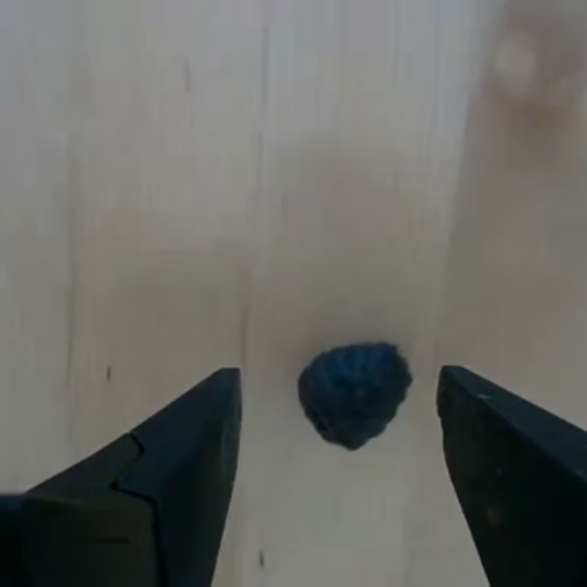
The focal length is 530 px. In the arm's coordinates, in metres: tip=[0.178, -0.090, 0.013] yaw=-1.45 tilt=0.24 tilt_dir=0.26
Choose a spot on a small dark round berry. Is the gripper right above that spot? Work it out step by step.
Small dark round berry: at (354, 392)
Spot straight below the gripper: (325, 390)
Offset right in the picture ≈ 0.005 m
Offset up in the picture ≈ 0.000 m
Picture right, in the arm's axes = (cos(yaw), sin(yaw)) = (cos(-1.45), sin(-1.45)) = (0.121, -0.993)
Picture up, in the arm's axes = (-sin(yaw), cos(yaw)) = (0.993, 0.121)
Move = offset right × picture right + offset up × picture up = 0.005 × (0.121, -0.993) + 0.000 × (0.993, 0.121) = (0.001, -0.005) m
Goal = tip + move = (0.178, -0.090) + (0.001, -0.005) = (0.179, -0.095) m
Distance to move = √(0.001² + (-0.005)²) = 0.005 m
Lined up (within 0.02 m)? 0.005 < 0.02, so yes
